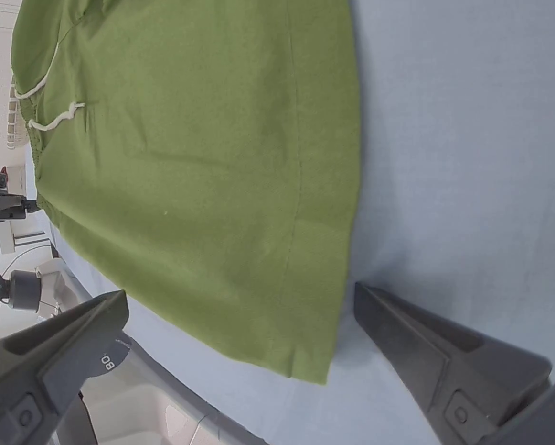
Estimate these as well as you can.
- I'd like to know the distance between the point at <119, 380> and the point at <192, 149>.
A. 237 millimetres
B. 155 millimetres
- A
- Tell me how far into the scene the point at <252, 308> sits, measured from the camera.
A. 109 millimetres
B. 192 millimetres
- A
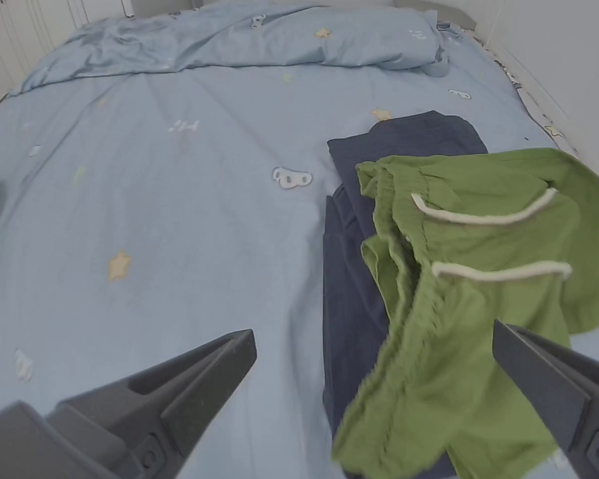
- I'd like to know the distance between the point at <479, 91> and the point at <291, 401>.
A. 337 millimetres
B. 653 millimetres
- B
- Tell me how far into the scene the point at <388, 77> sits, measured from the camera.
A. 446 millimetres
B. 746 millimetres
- A
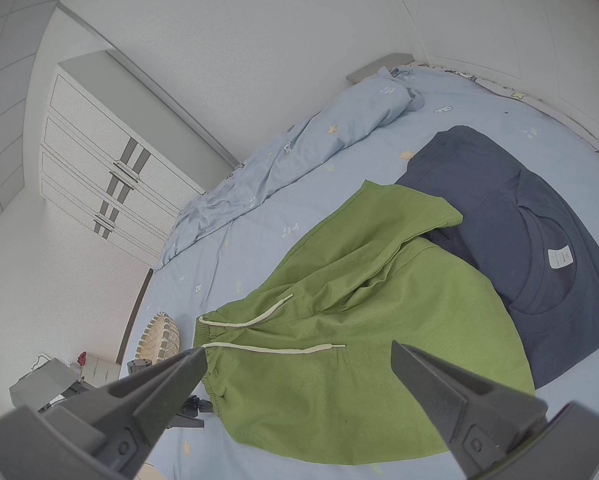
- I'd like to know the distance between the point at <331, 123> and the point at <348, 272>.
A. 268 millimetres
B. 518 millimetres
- B
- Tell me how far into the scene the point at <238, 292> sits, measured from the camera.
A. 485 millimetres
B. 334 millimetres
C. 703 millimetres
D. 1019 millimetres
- A
